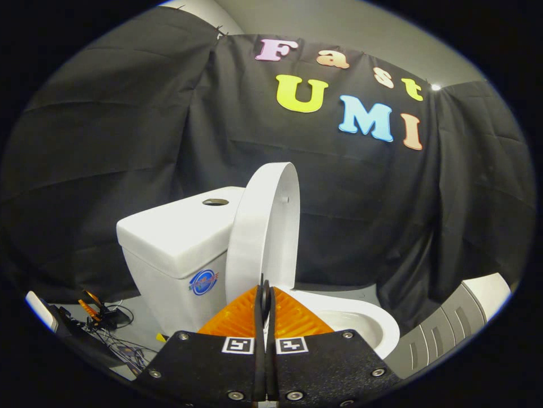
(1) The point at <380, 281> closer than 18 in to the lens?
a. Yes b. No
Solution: b.
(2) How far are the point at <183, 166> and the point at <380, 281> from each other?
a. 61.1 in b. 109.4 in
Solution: a.
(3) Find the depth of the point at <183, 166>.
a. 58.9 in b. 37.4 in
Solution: b.
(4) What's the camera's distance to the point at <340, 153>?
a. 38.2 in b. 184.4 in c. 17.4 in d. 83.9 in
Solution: a.
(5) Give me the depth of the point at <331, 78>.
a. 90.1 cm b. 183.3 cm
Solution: a.
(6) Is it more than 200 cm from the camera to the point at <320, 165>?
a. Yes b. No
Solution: b.
